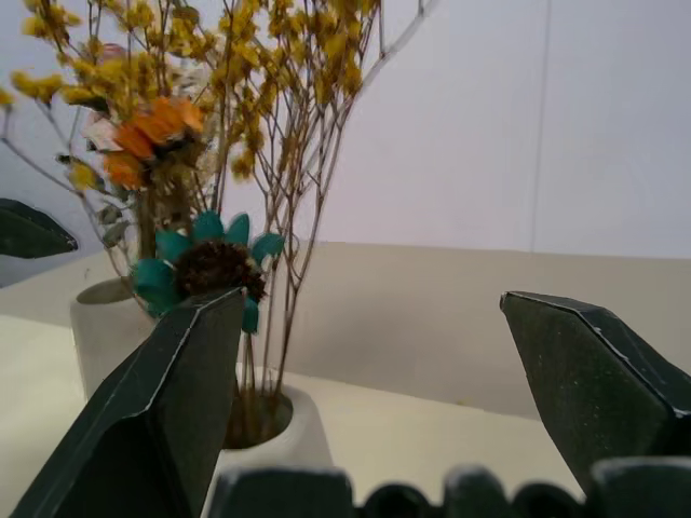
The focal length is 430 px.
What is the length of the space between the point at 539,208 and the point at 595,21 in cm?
24.5

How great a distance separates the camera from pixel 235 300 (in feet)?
0.322

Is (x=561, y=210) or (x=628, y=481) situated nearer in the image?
(x=628, y=481)

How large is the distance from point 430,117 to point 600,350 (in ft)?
2.018

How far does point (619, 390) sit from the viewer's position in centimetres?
6.5

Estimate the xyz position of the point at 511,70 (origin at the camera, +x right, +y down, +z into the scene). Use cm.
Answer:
(23.3, -25.7, 57.7)

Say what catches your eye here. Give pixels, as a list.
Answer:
- teal flower [205, 264]

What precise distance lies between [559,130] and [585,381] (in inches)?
23.83

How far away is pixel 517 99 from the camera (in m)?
0.587

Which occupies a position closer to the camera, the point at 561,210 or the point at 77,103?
the point at 77,103

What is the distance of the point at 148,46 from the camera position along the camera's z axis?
239 mm

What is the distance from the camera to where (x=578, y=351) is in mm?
74

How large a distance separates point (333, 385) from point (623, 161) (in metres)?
0.491

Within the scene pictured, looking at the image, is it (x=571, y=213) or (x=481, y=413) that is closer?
(x=481, y=413)

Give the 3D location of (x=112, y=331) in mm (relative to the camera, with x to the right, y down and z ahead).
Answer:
(-135, 44, 250)

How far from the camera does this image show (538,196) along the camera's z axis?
0.622 metres

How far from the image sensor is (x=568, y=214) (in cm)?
61.4

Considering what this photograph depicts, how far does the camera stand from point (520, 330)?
97 mm
